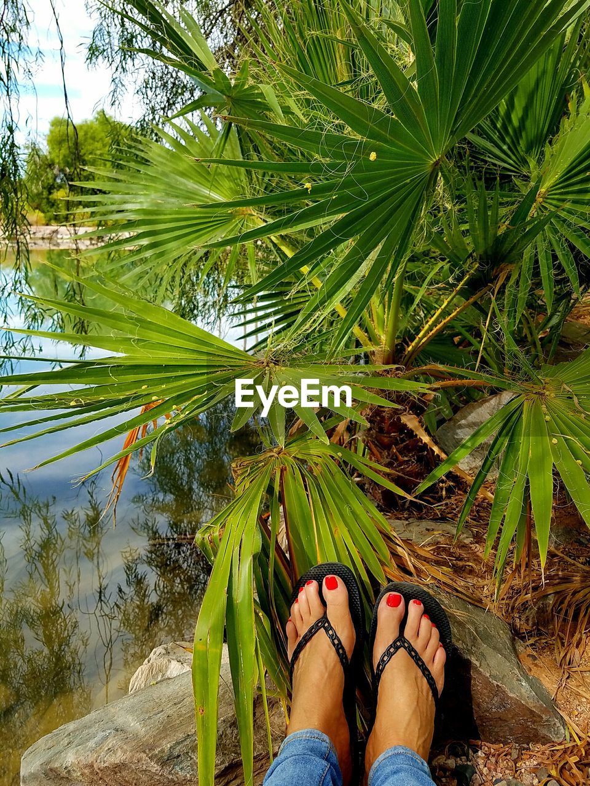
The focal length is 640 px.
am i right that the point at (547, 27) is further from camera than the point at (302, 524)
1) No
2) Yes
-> 1
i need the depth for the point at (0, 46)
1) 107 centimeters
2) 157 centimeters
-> 1
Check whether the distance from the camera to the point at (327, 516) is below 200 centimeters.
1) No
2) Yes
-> 2
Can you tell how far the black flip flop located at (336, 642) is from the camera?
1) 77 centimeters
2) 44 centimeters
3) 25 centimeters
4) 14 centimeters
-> 1
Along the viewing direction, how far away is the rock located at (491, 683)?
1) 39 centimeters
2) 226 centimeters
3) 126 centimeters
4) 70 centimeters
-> 4
